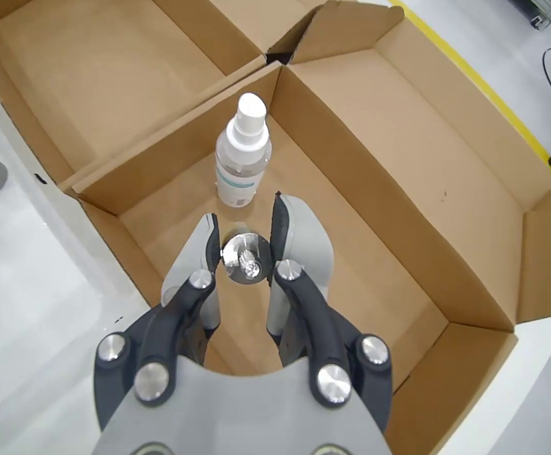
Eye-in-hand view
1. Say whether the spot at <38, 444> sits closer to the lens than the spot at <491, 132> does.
yes
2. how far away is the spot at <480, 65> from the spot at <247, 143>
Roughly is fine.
approximately 200 cm
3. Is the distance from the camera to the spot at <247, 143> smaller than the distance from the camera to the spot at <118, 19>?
yes
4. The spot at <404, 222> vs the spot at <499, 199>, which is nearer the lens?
the spot at <404, 222>
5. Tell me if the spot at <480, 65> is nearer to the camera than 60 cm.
no
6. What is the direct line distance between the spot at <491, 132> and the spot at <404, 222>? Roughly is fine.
approximately 23 cm
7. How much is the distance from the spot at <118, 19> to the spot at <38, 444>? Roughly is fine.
approximately 46 cm
